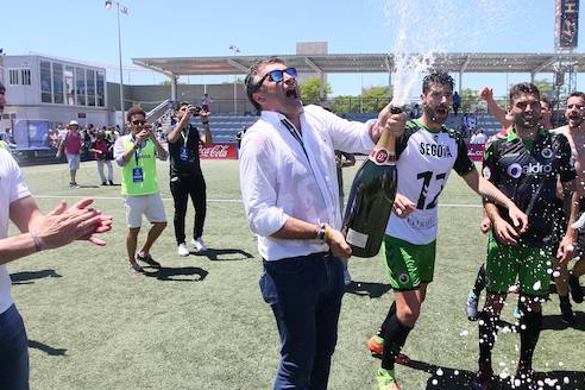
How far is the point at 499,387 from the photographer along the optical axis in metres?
3.87

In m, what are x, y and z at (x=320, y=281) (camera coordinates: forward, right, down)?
(2.73, 0.15, 0.45)

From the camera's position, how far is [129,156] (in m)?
7.28

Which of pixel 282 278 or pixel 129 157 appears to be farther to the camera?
pixel 129 157

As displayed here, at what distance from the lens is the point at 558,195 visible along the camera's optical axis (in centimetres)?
371

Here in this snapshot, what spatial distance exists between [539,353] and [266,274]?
9.83 feet

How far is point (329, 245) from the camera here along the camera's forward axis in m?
2.55

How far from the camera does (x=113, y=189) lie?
17.4 metres

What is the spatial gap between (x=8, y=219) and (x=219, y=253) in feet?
19.2

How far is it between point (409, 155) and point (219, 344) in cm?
253

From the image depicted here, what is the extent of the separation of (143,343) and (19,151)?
2585 cm

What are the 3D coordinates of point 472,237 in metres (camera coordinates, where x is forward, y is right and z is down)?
(9.15, 3.25, 0.76)

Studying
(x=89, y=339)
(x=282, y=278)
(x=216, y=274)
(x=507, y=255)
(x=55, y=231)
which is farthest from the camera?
(x=216, y=274)

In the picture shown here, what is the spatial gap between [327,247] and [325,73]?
5002 cm

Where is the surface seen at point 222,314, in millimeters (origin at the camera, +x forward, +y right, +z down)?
(5688, -708, 1257)

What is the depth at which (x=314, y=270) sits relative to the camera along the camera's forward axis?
106 inches

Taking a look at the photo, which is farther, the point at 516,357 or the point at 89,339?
the point at 89,339

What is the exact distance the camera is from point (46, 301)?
250 inches

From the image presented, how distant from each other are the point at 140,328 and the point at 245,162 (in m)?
3.39

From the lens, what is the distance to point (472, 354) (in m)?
4.45

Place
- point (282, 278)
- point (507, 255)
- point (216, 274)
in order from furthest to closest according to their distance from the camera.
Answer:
point (216, 274), point (507, 255), point (282, 278)

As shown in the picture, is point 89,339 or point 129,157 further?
point 129,157

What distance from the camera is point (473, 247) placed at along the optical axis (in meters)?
8.39
